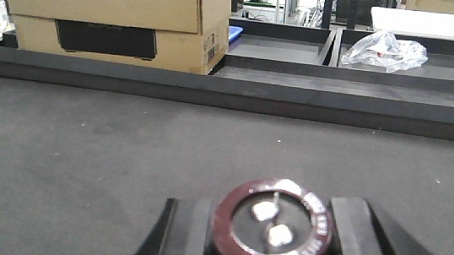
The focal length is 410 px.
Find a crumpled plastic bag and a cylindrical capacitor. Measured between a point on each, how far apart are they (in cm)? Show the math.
Crumpled plastic bag: pixel (384, 51), depth ≈ 157.4 cm
Cylindrical capacitor: pixel (271, 241), depth ≈ 9.5 cm
Offset in the image plane ≈ 51.8 cm
Depth offset = 157.4 − 9.5 = 147.9 cm
Straight-line distance = √(offset in the image plane² + depth offset²) = √(51.8² + 147.9²) = 156.7 cm
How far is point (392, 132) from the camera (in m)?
0.896
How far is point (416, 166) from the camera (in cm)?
77.6
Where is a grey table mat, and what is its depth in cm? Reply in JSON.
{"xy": [101, 147], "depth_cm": 78.0}
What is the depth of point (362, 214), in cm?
10.4
